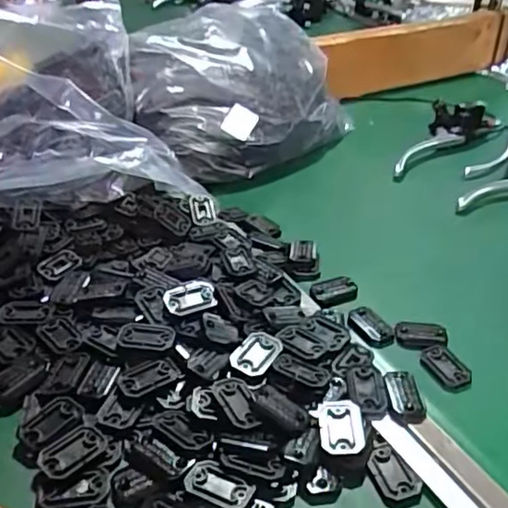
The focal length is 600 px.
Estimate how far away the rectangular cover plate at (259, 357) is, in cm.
44.8
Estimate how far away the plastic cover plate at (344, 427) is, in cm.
41.0
